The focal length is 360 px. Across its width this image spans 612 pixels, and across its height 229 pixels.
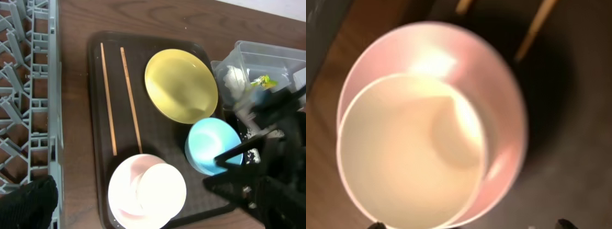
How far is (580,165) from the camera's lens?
0.22 metres

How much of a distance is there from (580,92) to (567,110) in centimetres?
1.3

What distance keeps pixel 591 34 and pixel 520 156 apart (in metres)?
0.09

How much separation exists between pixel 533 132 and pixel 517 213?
5.6 cm

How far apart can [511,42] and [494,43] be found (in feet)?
0.04

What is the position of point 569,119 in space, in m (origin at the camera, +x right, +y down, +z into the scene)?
(0.070, 0.004, 0.222)

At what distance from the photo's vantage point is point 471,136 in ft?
0.78

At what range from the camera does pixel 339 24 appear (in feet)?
0.91

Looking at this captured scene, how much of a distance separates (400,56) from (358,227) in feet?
0.49

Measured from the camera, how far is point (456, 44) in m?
0.20

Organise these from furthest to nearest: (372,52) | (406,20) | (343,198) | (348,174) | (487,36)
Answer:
(343,198), (406,20), (487,36), (372,52), (348,174)

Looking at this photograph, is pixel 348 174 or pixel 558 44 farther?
pixel 558 44

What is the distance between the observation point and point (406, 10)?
259 millimetres

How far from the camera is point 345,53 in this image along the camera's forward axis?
0.915 ft

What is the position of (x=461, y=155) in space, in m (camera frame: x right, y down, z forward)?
(0.002, 0.027, 0.237)

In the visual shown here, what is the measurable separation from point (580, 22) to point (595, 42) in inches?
0.59

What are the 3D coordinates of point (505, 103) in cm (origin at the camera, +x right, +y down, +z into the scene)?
(2.5, -0.6, 18.6)

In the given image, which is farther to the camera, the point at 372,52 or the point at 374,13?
the point at 374,13

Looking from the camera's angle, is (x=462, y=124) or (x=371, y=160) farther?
(x=462, y=124)

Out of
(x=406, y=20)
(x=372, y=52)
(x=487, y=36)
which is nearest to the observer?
(x=372, y=52)

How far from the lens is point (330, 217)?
29.2 centimetres

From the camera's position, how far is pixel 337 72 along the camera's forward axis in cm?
28.3

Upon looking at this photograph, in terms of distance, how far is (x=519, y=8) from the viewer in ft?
0.75
